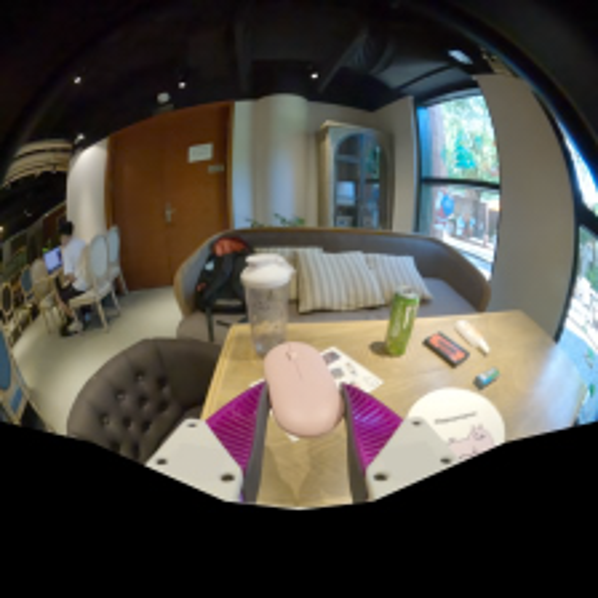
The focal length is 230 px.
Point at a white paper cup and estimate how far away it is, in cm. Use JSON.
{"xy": [268, 289], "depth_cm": 41.7}
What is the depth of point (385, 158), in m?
2.316
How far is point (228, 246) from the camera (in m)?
1.445
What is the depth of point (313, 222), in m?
2.874
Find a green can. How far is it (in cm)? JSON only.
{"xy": [401, 321], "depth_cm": 45.7}
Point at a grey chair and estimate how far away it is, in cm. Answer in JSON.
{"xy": [134, 396], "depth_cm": 48.2}
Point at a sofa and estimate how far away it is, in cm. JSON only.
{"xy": [329, 241], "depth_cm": 151.6}
